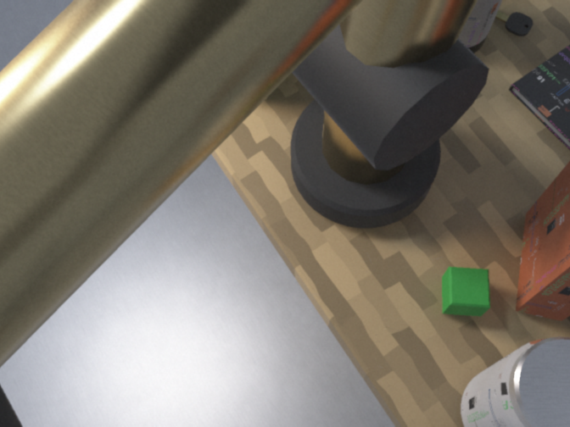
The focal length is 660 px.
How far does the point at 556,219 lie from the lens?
1.563ft

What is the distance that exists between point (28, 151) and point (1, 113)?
17 millimetres

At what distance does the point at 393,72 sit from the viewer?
40.1cm

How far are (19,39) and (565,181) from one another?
1.60 meters

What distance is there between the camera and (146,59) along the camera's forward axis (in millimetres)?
215

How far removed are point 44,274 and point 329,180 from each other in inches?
13.57

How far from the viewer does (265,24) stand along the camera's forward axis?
0.23 meters

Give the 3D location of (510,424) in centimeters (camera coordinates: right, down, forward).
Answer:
(13.6, 12.7, 39.8)

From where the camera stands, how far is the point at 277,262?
148.7 centimetres

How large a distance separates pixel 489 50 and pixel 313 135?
0.680ft

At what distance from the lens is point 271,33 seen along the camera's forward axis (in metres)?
0.23

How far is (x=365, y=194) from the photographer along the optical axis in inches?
21.23

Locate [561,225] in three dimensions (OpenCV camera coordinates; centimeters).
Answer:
(19.4, 0.9, 46.3)

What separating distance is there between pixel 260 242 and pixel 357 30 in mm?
1128

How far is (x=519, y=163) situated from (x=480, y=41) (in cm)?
12.4

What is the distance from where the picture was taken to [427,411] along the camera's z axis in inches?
19.95

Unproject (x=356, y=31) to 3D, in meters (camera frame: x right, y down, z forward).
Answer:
(0.043, -0.109, 0.397)

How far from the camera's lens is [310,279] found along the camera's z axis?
21.61 inches
